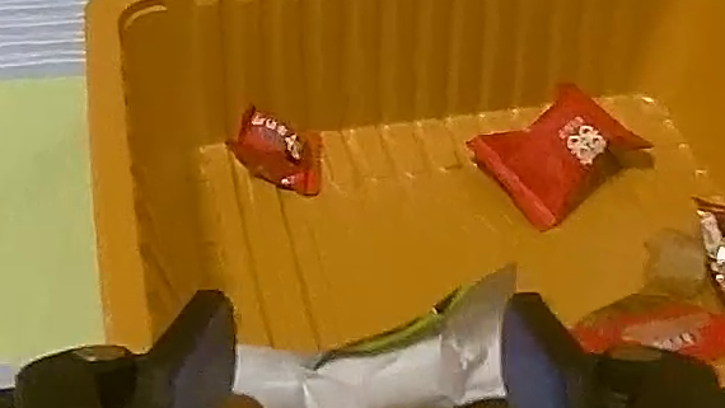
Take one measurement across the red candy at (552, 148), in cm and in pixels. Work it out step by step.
True span ≈ 5.0 cm
Edges: (505, 188), (601, 108)
Span in pixels = √((601 − 505)² + (188 − 108)²) = 125 px
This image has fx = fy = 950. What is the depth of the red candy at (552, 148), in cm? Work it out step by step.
Distance = focal length × true span ÷ span in pixels = 950 × 5.0 ÷ 125 = 38.0 cm
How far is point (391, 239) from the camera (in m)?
0.350
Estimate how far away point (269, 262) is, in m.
0.337
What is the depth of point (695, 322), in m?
0.274
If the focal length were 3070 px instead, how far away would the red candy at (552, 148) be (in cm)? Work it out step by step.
Distance = focal length × true span ÷ span in pixels = 3070 × 5.0 ÷ 125 = 122.8 cm
